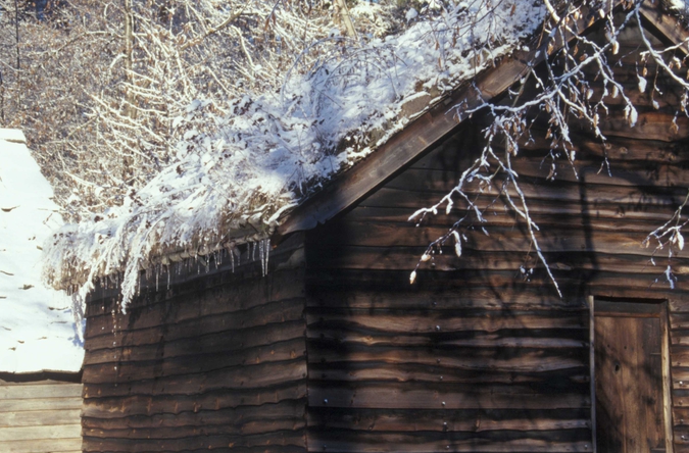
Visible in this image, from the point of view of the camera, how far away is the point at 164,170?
12.9 m

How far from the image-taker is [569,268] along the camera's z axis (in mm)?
10904

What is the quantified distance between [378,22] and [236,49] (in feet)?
12.5

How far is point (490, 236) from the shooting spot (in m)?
10.7

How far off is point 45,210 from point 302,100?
863 cm

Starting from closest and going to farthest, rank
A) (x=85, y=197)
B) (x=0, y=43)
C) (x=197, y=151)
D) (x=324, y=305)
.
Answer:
(x=324, y=305)
(x=197, y=151)
(x=85, y=197)
(x=0, y=43)

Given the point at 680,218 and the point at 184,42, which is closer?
the point at 680,218

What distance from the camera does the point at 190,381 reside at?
38.6 ft

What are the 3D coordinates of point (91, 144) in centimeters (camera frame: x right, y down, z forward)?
(-538, -174, 2520)

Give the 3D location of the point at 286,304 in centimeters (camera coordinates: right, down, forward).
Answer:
(-50, 67, 1015)

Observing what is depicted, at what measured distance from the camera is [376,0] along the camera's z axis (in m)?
28.8

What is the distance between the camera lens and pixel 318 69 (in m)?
11.8

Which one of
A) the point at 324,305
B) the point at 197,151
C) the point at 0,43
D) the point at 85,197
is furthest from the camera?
the point at 0,43

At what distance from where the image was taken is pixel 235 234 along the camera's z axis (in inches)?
405

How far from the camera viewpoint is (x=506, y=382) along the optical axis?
34.5 ft

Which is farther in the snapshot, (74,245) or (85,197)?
(85,197)

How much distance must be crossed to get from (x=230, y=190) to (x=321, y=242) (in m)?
0.90

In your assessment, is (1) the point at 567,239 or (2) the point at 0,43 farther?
(2) the point at 0,43

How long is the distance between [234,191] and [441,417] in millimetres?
2633

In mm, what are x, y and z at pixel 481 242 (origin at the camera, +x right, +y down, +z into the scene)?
(1216, 143, 10638)

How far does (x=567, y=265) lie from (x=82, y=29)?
61.7 feet

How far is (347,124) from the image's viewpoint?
10.1m

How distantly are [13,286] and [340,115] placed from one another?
8.39m
